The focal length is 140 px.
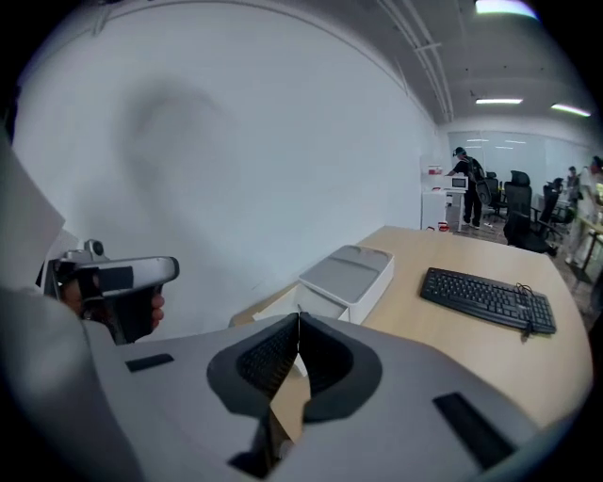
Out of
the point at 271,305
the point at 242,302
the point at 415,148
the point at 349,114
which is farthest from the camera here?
the point at 415,148

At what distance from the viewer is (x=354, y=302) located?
0.904 feet

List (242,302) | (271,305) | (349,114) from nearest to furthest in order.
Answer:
1. (271,305)
2. (242,302)
3. (349,114)

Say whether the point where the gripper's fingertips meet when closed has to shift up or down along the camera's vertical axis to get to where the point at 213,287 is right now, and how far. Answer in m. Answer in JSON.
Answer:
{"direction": "down", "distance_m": 0.083}

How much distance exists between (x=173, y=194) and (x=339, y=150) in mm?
629

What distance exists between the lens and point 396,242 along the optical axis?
2.038 feet

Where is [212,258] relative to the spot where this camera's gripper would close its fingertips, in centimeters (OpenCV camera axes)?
(-24.5, -0.7, 25.7)

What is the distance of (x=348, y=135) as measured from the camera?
565 mm

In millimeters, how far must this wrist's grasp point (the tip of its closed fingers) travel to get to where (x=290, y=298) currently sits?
299

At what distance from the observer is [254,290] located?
1.477ft

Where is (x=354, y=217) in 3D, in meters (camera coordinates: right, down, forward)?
(0.263, -0.120, 0.674)

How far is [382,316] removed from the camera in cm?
30.3

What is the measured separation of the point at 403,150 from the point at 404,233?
2.808ft

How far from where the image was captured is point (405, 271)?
422mm

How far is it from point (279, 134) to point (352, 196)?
0.422 meters

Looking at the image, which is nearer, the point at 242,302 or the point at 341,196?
the point at 242,302

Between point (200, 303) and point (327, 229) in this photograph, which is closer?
point (200, 303)

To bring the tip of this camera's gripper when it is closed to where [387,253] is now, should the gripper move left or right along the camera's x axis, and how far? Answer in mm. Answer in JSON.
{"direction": "right", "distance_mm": 276}

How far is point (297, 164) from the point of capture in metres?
0.458

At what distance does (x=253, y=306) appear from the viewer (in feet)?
1.487

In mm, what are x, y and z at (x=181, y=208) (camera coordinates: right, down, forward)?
(-308, -87, 297)

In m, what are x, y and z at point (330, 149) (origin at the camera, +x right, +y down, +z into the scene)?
(0.119, -0.385, 0.522)

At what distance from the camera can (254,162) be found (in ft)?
1.250

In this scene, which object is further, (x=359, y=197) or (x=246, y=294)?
(x=359, y=197)

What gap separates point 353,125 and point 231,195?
68.1cm

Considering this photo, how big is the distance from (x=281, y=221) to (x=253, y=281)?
218 mm

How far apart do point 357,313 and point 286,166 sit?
0.471m
